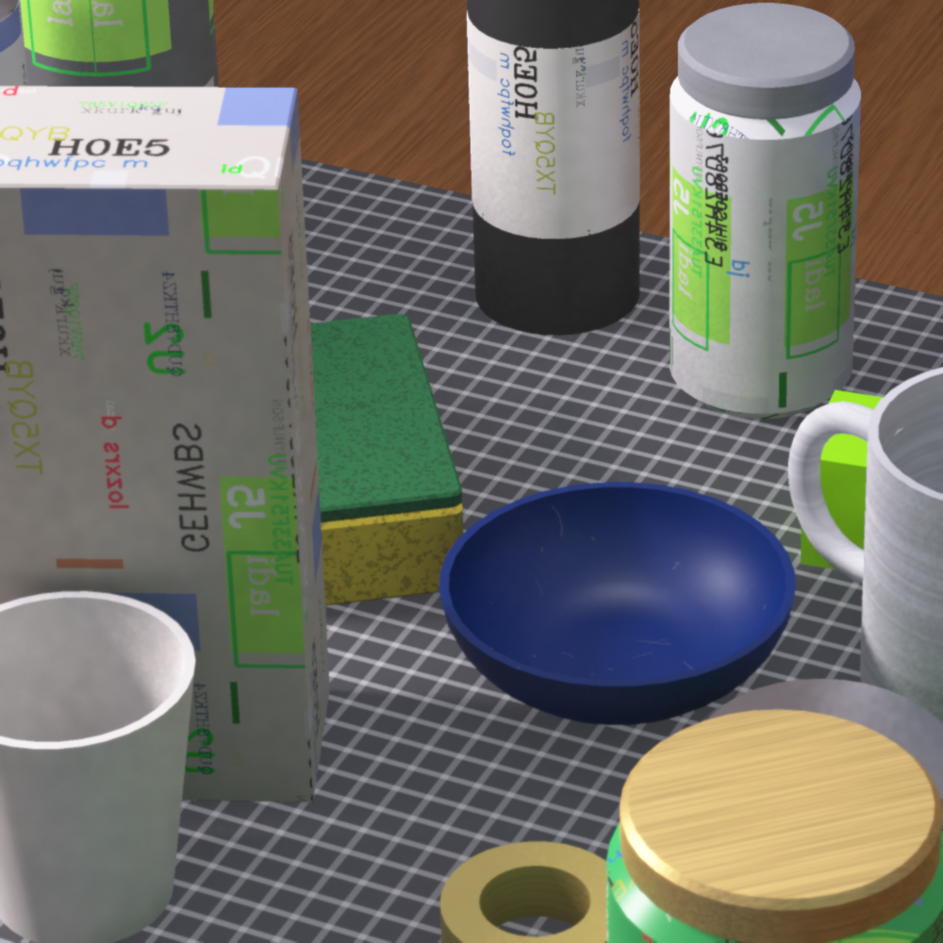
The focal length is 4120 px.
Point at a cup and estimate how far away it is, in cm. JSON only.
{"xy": [94, 791], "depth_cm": 115.7}
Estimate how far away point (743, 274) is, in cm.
138.7
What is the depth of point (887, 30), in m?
3.159
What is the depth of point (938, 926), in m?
1.022
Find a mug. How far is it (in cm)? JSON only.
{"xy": [891, 531], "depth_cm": 123.9}
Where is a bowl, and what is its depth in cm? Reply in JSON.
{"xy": [617, 600], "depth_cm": 132.8}
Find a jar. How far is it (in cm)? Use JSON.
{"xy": [763, 209], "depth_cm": 137.2}
